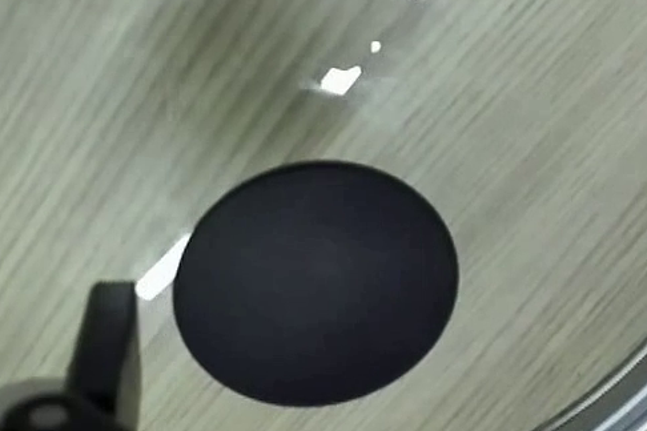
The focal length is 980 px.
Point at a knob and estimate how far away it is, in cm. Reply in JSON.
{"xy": [314, 282], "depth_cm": 19.3}
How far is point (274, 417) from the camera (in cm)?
30.5
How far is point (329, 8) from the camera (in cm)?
24.1
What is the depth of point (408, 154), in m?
0.262
